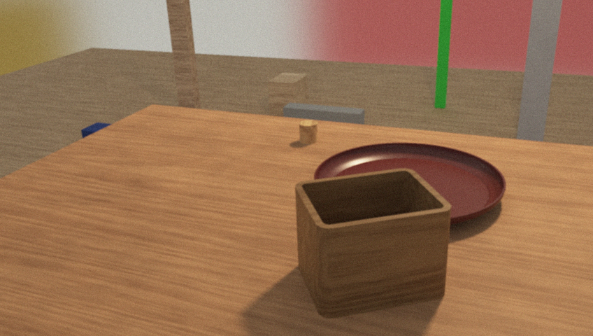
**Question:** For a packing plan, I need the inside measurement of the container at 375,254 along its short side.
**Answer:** about 0.081 metres

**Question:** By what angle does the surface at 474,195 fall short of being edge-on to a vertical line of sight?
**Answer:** about 90°

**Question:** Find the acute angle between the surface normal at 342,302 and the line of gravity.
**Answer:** about 90°

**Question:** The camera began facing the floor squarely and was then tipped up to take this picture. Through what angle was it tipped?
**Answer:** about 67°

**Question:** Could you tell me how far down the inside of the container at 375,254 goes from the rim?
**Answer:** about 0.081 metres

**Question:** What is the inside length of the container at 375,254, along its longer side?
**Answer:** about 0.105 metres

